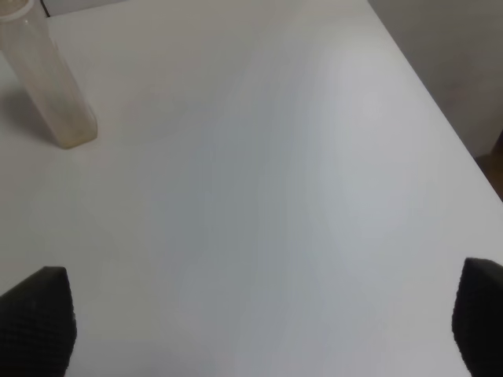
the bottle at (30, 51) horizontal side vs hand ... Left.
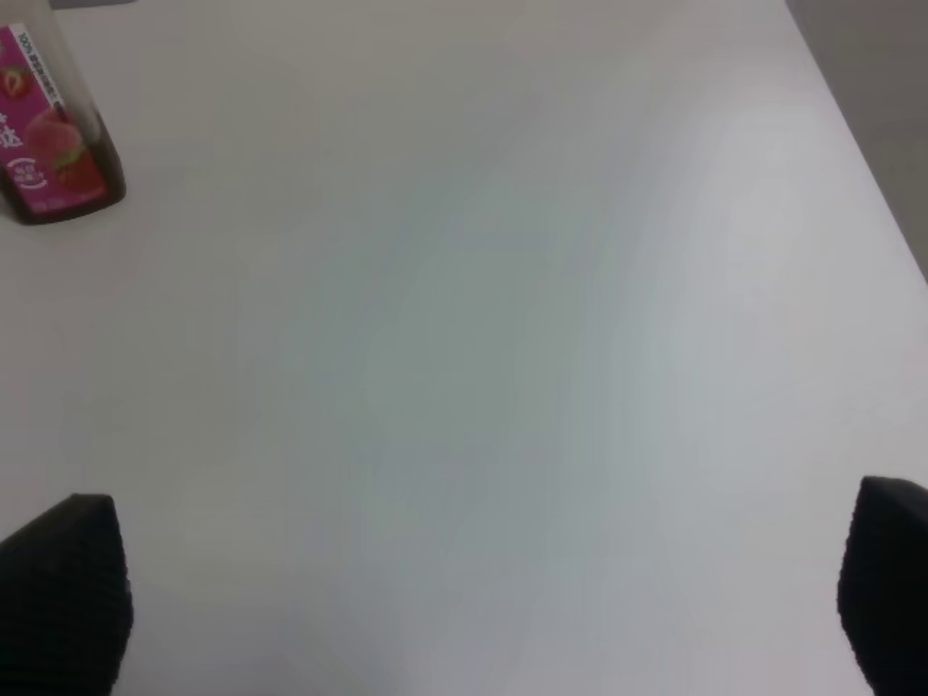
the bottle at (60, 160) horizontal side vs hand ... Left.
